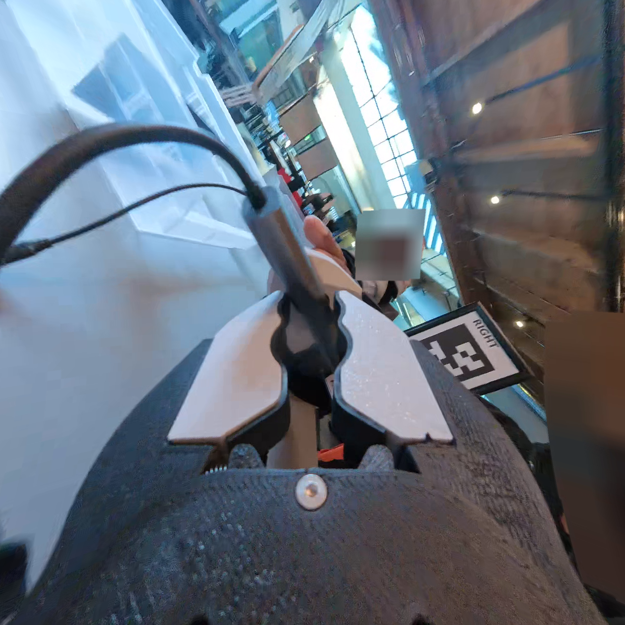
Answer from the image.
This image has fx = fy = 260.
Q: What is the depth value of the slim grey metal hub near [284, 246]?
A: Approximately 0.3 ft.
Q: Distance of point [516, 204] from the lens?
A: Approximately 12.2 ft.
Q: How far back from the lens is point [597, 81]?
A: Approximately 7.2 ft.
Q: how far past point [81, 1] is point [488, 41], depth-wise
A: Approximately 8.8 ft.
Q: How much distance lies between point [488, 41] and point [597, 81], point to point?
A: Approximately 4.5 ft.
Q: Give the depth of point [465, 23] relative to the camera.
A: Approximately 10.0 ft.
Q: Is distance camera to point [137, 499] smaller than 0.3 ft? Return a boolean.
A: True
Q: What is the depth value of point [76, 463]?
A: Approximately 0.4 ft.
